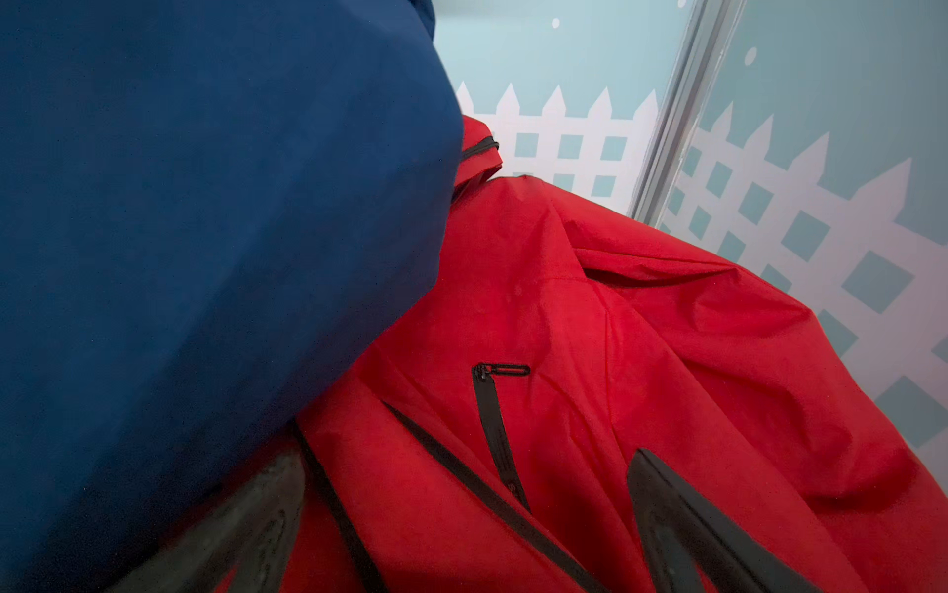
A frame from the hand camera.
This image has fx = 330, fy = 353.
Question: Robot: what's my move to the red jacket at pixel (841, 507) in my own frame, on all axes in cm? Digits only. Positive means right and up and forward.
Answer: [+20.2, -9.2, +5.0]

